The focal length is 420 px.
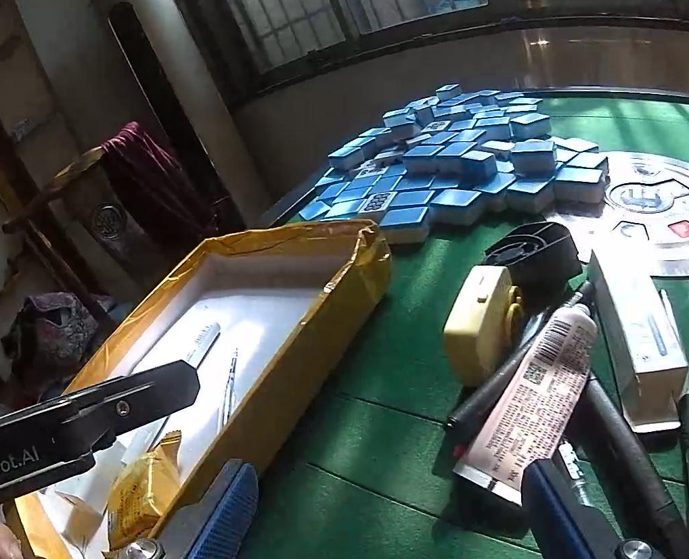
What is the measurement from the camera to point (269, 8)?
5.738 feet

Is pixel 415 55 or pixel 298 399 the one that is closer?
pixel 298 399

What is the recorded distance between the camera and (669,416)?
0.479 ft

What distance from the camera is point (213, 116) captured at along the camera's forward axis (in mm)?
1754

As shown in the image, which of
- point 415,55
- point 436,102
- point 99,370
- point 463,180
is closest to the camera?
point 99,370

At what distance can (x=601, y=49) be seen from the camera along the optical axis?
1.00 metres

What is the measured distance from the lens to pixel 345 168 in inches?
21.15

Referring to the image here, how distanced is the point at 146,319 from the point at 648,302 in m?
0.41

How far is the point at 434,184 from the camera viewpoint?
40.2 centimetres

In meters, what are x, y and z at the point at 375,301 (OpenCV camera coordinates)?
(0.022, 0.016, 0.290)

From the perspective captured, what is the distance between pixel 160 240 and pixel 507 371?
1.12 meters

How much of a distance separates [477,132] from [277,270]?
0.27 meters

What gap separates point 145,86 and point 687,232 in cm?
189.3

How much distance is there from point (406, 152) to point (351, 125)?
51.32 inches

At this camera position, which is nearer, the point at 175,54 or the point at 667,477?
the point at 667,477

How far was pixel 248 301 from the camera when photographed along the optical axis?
37.1 cm

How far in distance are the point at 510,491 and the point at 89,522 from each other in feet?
0.92

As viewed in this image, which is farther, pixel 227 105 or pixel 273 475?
pixel 227 105

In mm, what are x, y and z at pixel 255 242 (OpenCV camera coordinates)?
(-86, -38, 400)

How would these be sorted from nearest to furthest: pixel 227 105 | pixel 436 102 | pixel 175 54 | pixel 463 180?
1. pixel 463 180
2. pixel 436 102
3. pixel 175 54
4. pixel 227 105

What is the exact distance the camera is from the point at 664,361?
0.504 ft

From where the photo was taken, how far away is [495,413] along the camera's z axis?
169 millimetres

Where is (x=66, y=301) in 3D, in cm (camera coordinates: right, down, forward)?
(-105.1, 3.1, 131.9)
